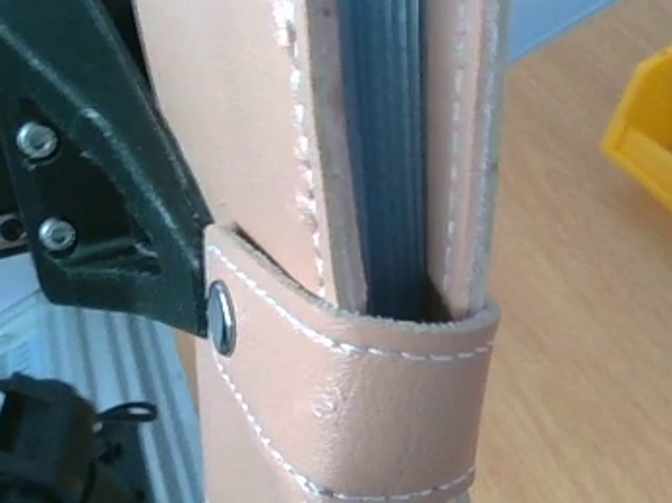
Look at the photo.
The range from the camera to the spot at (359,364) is 7.4 centimetres.
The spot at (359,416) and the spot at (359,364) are 0.6 centimetres apart.
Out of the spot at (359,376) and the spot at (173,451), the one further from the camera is the spot at (173,451).
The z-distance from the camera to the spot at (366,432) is 7.6 centimetres.
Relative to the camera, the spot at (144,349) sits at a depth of 66.1 centimetres.
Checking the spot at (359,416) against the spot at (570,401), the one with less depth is the spot at (359,416).
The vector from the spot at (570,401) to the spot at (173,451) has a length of 28.9 centimetres.
